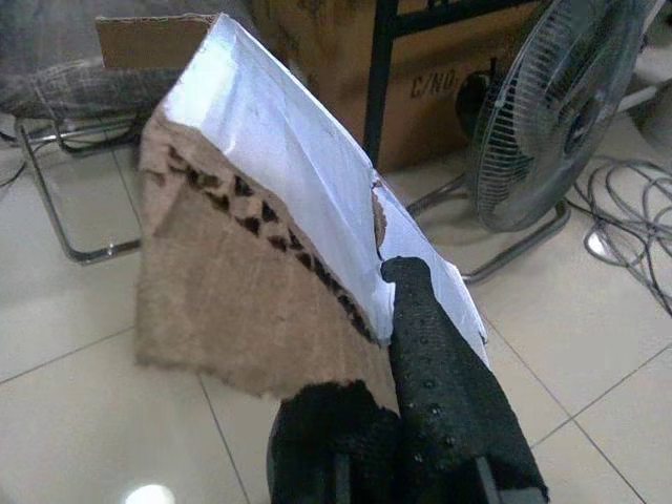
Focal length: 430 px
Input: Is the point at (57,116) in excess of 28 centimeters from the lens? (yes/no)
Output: Yes.
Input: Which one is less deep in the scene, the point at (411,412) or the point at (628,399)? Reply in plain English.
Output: The closer one is the point at (411,412).
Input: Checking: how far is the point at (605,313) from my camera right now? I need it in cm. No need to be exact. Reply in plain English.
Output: Estimated at 88 centimeters.
